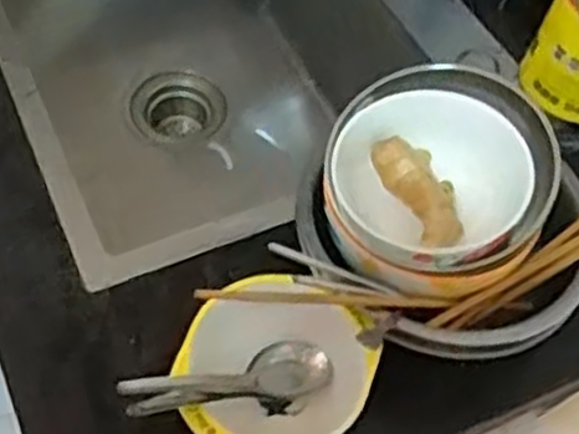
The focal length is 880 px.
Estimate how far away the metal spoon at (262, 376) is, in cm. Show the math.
Edges: (118, 382), (328, 382)
Real span parallel to the image plane ≈ 13.7 cm
Span in pixels = 328 - 118 = 210 px
Depth = focal length × real span / span in pixels = 880 × 13.7 / 210 = 57.4 cm
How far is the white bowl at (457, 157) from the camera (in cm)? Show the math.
Edges: (331, 175), (535, 175)
Real span parallel to the image plane ≈ 14.5 cm
Span in pixels = 535 - 331 = 204 px
Depth = focal length × real span / span in pixels = 880 × 14.5 / 204 = 62.5 cm
